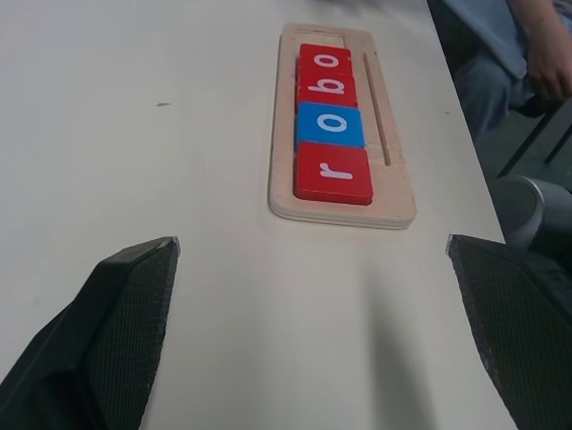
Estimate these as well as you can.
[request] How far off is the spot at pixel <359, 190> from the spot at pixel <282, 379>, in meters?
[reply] 0.086
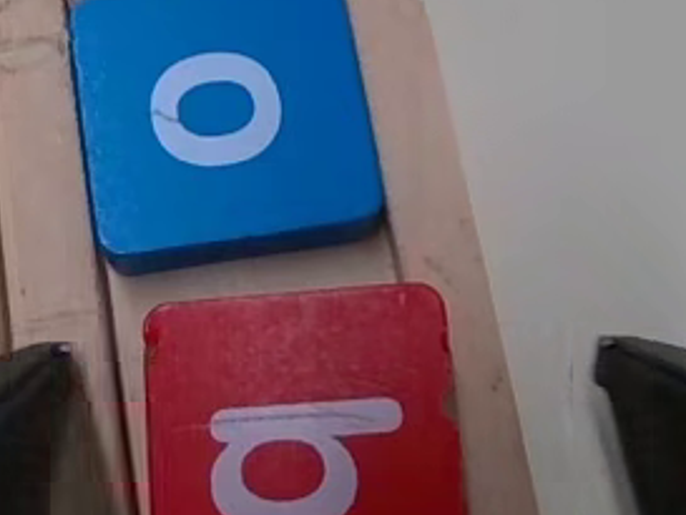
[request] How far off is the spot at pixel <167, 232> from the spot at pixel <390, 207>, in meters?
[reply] 0.025
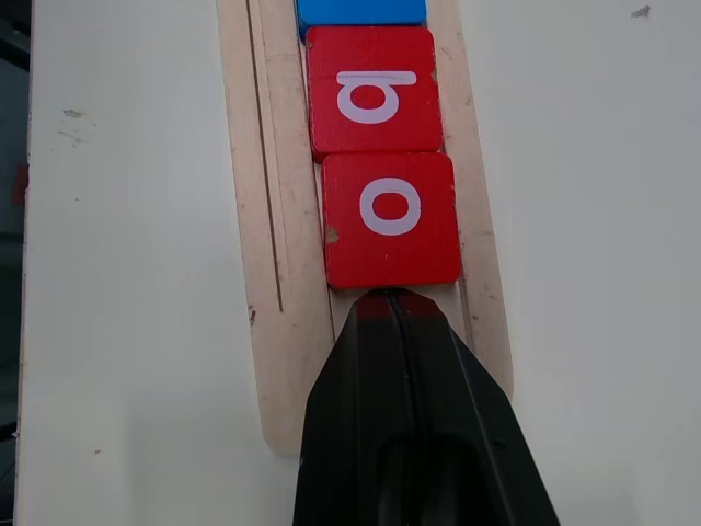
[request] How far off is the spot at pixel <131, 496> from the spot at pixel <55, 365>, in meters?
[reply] 0.039
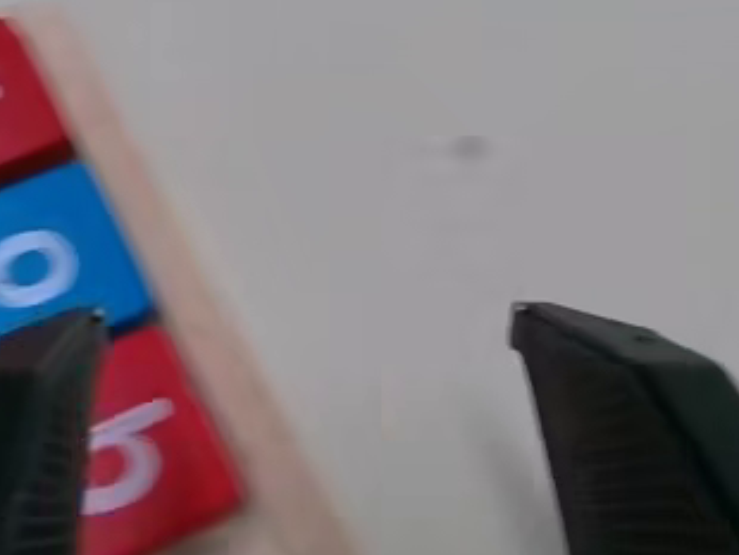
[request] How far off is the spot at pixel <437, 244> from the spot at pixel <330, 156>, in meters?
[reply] 0.026
